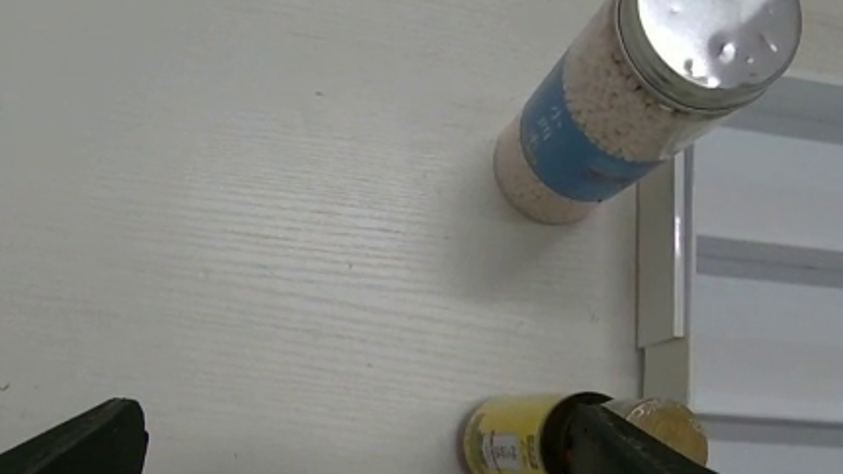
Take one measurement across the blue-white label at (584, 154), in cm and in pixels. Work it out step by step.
Actual size ≈ 5.3 cm
Opposite edges: (532, 98), (619, 191)
Size in pixels = √((619 - 532)² + (191 - 98)²) = 127 px
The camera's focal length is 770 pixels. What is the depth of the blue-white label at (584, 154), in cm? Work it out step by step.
Depth = focal length · actual size / size in pixels = 770 · 5.3 / 127 = 32.1 cm
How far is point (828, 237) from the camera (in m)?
0.393
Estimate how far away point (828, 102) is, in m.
0.376
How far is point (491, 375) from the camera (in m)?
0.365
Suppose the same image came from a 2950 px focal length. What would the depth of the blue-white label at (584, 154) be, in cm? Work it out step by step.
Depth = focal length · actual size / size in pixels = 2950 · 5.3 / 127 = 123.1 cm
